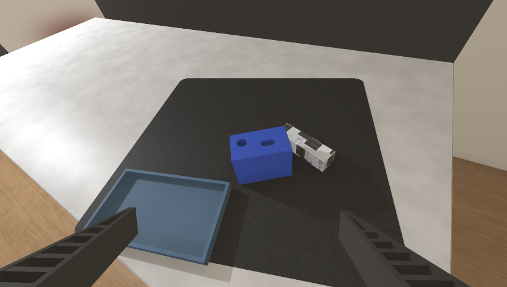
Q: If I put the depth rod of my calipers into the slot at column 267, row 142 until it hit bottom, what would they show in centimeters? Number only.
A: 0.8
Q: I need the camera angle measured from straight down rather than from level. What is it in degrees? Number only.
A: 42
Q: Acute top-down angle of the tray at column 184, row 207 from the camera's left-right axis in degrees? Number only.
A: 12
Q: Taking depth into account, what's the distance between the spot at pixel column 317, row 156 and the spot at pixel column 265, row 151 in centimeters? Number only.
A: 8.8
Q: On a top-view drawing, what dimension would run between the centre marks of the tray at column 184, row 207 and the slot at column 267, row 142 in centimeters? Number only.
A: 18.6
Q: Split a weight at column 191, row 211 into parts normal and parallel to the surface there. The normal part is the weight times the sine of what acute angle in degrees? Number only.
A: 90
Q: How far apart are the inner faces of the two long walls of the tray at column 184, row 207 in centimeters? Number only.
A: 10.5
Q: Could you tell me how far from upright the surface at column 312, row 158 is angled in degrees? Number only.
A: 1
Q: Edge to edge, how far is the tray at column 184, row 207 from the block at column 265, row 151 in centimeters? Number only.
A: 1.3
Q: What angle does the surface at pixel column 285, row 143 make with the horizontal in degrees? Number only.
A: 0
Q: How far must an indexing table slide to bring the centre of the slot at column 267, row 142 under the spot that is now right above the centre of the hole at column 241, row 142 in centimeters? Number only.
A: 3.9
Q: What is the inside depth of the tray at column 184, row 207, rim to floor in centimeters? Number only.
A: 1.2
